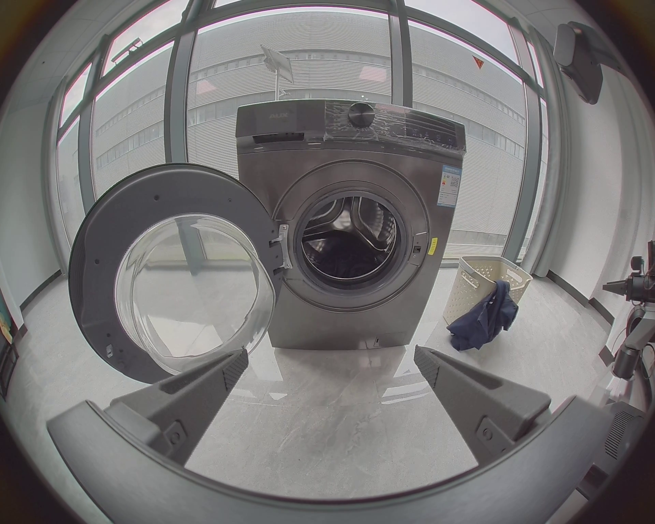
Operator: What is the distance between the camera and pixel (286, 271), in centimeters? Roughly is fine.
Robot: Somewhere near 52 cm.
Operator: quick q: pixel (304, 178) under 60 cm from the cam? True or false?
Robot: True
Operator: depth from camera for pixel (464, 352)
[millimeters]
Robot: 628 mm or so.
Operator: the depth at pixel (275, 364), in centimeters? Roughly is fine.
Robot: I'd say 62 cm.
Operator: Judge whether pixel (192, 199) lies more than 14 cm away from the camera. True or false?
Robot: True
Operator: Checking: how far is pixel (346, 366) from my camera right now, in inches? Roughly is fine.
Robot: The depth is 25 in.
